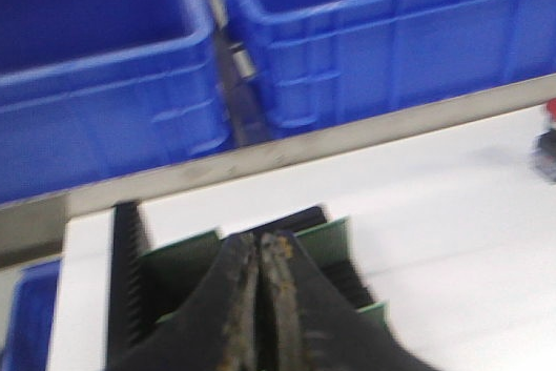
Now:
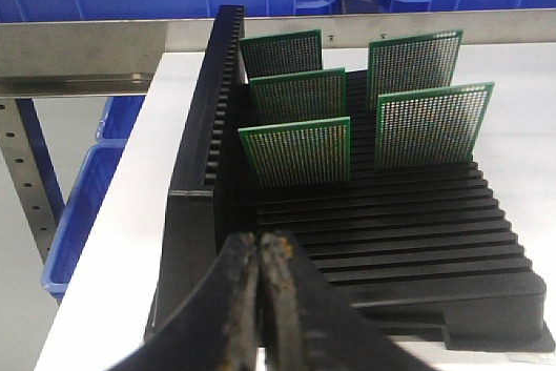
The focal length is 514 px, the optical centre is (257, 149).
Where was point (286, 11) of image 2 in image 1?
[183, 155]
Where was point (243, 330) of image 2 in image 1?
on the gripper
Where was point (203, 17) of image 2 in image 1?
[102, 179]
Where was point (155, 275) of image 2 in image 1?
out of view
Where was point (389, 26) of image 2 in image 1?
[284, 149]
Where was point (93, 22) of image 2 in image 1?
out of view
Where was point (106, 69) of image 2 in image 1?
[13, 246]
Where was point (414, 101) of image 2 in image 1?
hidden
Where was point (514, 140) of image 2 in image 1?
[413, 270]
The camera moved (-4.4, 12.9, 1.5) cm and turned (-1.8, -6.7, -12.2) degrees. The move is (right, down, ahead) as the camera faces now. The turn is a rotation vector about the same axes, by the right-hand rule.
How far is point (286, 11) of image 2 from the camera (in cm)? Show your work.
Match in image 1: (183, 155)
Lens distortion: small
Corrected for the turn = (183, 155) rotated by (1.8, 6.7, 12.2) degrees = (245, 130)
Parallax in y = 130 - 11 = 119 px
Pixels from centre = 130 - 149 = -19 px
Depth = (focal length * move down - pixels from centre * move ahead) / parallax = (514 * 12.9 - (-19) * 1.5) / 119 = (6630.6 - (-28.5)) / 119 = 6659.1 / 119 = 56.0 cm
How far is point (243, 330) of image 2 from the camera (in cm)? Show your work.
Match in image 1: it moves with the camera, so can't triangulate
Depth by eye ~ 8.5 cm
